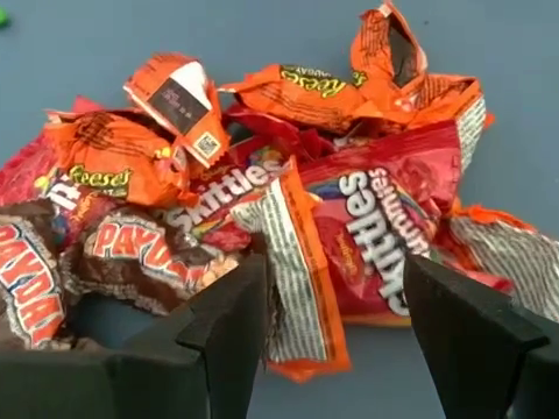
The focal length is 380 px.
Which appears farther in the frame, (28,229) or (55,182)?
(55,182)

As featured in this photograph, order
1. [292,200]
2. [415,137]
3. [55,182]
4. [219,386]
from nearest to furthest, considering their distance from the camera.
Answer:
[219,386]
[292,200]
[415,137]
[55,182]

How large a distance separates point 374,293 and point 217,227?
0.069 meters

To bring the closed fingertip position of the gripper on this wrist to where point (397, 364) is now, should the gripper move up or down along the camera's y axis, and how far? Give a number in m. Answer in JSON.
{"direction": "down", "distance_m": 0.039}

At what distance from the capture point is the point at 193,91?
0.161 metres

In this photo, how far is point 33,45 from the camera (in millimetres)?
229

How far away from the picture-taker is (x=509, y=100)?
0.639ft

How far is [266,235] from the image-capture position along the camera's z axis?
0.401ft

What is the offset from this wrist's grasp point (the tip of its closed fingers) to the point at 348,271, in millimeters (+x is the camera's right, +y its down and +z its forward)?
(8, 2, 25)

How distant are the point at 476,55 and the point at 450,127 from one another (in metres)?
0.102

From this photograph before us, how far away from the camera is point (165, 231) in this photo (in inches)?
5.76

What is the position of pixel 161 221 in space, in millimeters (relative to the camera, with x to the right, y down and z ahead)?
(-47, 5, 153)

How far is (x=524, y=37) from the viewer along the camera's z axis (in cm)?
21.6

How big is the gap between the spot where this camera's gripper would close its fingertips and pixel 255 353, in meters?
0.032

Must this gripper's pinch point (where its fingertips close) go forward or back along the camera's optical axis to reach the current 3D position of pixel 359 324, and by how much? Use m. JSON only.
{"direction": "forward", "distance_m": 0.029}

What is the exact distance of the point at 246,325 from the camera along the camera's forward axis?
0.081 m

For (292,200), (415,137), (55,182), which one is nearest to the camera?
(292,200)

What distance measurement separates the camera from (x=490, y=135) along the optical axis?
0.607ft

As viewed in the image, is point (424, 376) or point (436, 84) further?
point (436, 84)

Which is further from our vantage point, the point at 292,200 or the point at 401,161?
the point at 401,161

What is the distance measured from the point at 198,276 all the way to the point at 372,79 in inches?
4.94

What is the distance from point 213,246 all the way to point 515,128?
162 millimetres

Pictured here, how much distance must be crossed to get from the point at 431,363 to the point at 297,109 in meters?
0.114

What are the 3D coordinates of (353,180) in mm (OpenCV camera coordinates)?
(29, -11, 148)

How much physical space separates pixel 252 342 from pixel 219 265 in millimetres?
44

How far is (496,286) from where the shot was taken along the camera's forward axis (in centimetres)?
12.7

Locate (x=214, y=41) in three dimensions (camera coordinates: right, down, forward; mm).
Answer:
(-38, -99, 224)
